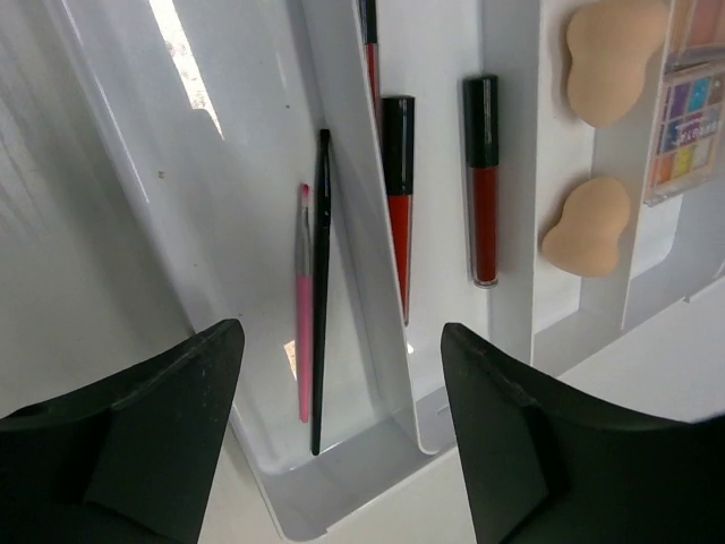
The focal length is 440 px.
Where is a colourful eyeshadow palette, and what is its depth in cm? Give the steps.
Pixel: (688, 127)
Opposite edges: (677, 192), (698, 67)
Apparent size = √((698 - 677)² + (192 - 67)²) = 127 px
Physical size ≈ 7.1 cm
Distance from the camera = focal length × physical size / apparent size = 440 × 7.1 / 127 = 24.6 cm
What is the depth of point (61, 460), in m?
0.060
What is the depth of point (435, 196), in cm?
20.7
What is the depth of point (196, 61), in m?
0.142
